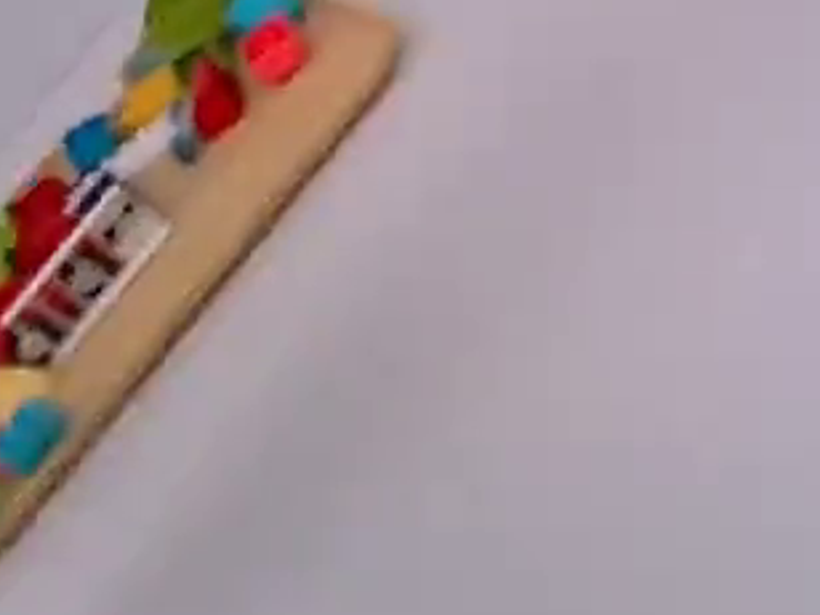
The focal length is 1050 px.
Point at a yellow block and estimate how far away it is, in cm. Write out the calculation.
Position in the image: (150, 97)
Edge pixels: (119, 117), (176, 81)
Span in the image = √((176 − 119)² + (117 − 81)²) = 67 px
True span ≈ 4.5 cm
Depth = focal length × true span ÷ span in the image = 1050 × 4.5 ÷ 67 = 70.5 cm
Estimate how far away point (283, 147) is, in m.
0.564
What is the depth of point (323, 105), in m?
0.564
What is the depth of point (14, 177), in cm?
80.4
